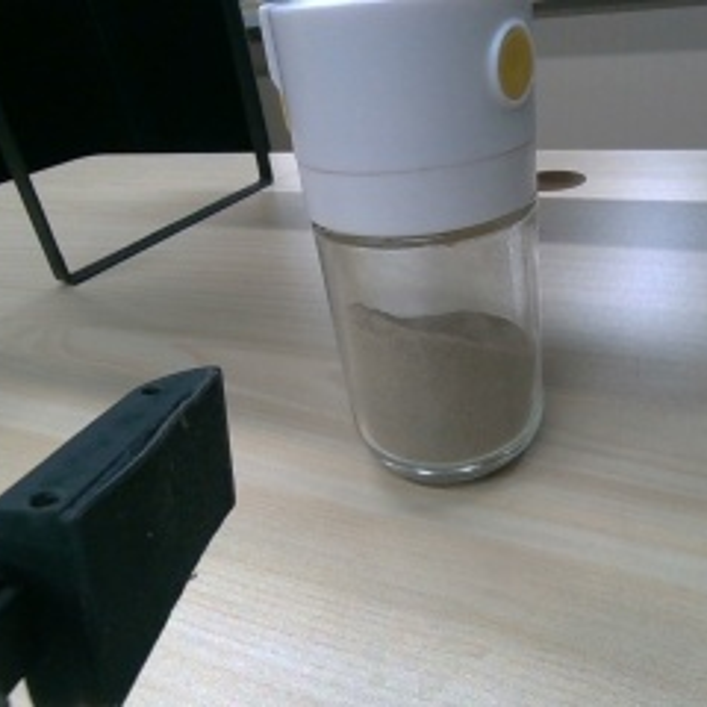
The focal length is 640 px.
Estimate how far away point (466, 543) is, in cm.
21.9
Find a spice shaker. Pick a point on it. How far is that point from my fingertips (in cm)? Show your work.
Where the fingertips would meet: at (489, 402), depth ≈ 11.2 cm
Spice shaker: at (402, 75), depth ≈ 16.0 cm
Forward = object depth - fingertip depth = 16.0 - 11.2 = 4.8 cm
Right of the fingertips ≈ -1.8 cm
Down from the fingertips ≈ -7.9 cm
Distance = sqrt(forward^2 + right^2 + down^2) = sqrt(4.8^2 + (-1.8)^2 + (-7.9)^2) = 9.4 cm
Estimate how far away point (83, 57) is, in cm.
131.1
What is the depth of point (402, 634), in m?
0.186
